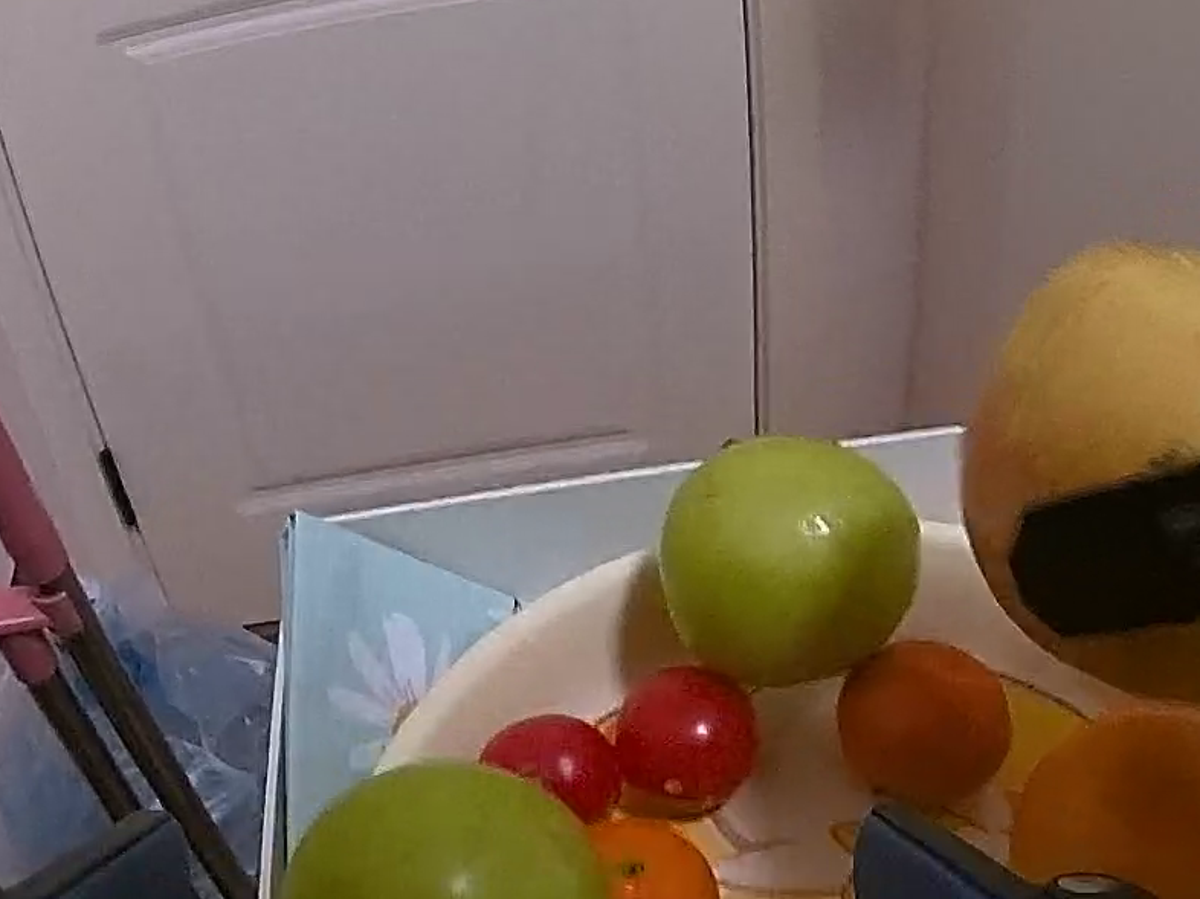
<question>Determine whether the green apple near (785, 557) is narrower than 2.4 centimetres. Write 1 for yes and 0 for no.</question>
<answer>0</answer>
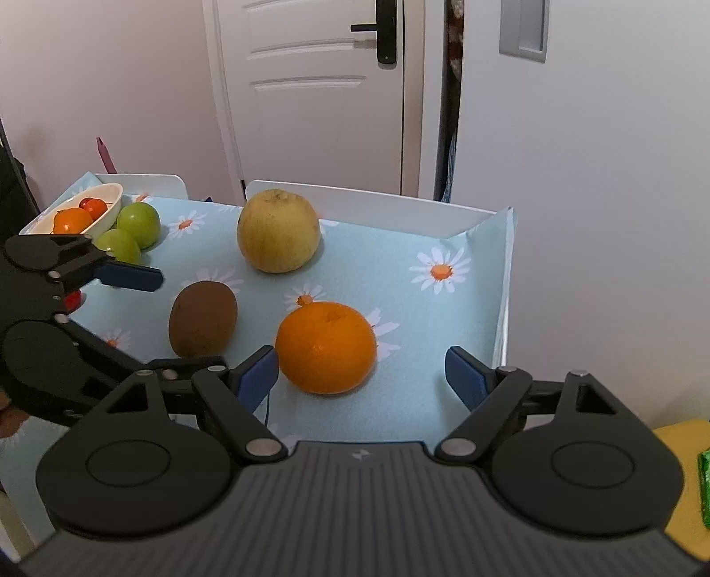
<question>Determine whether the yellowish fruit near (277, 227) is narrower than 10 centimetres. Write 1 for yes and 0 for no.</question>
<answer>1</answer>
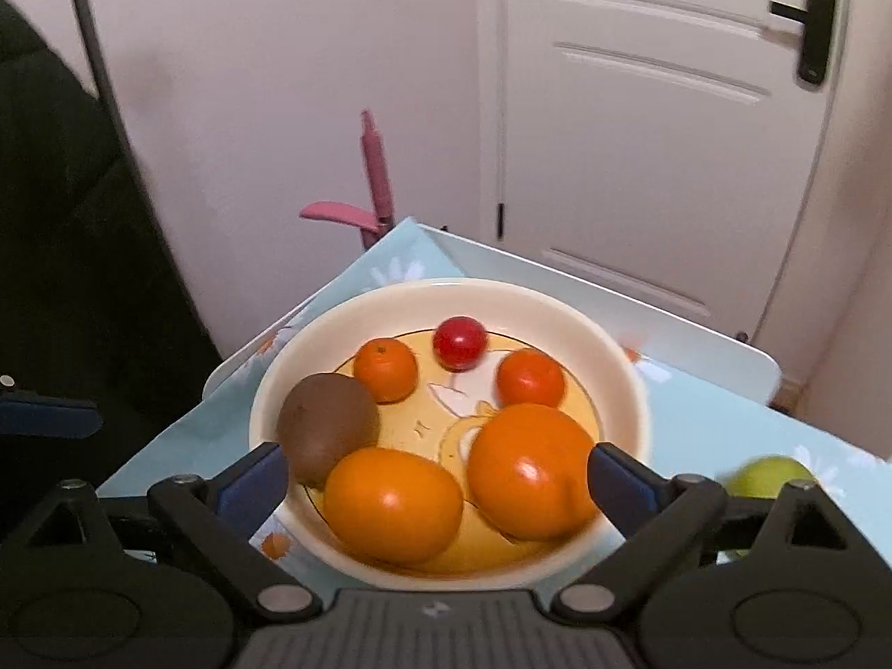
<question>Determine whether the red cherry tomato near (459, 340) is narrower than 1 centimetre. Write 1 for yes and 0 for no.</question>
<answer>0</answer>
